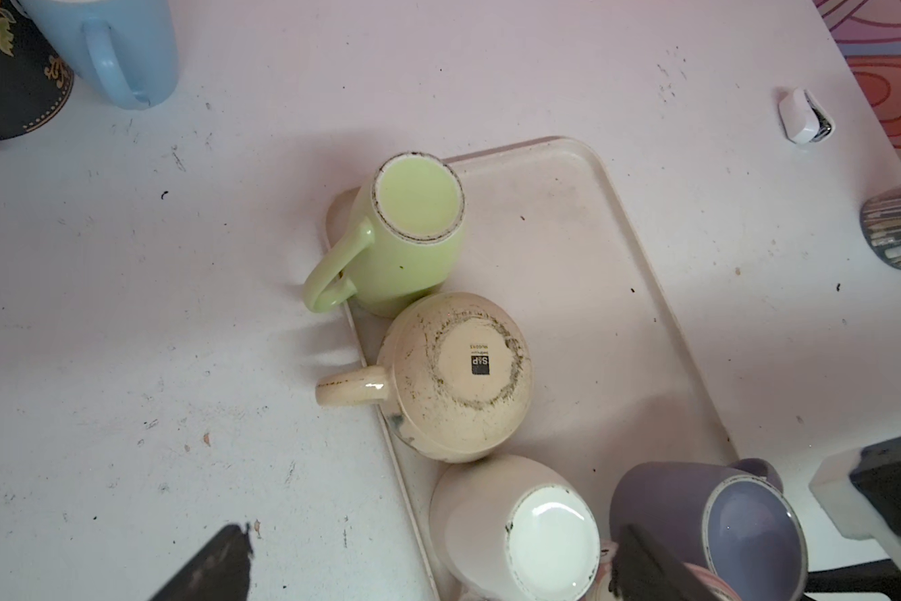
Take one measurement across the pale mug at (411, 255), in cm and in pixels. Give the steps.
Physical size ≈ 7.0 cm
Edge pixels: (348, 219), (446, 276)
Size in the image = sqrt((446 - 348)^2 + (276 - 219)^2) = 113 px
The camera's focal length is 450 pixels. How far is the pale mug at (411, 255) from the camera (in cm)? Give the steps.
Depth = focal length * physical size / size in the image = 450 * 7.0 / 113 = 27.9 cm
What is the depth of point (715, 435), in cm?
38.3
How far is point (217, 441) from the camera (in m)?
0.301
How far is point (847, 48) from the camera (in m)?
0.642
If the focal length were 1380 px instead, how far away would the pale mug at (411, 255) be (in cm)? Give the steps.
Depth = focal length * physical size / size in the image = 1380 * 7.0 / 113 = 85.5 cm
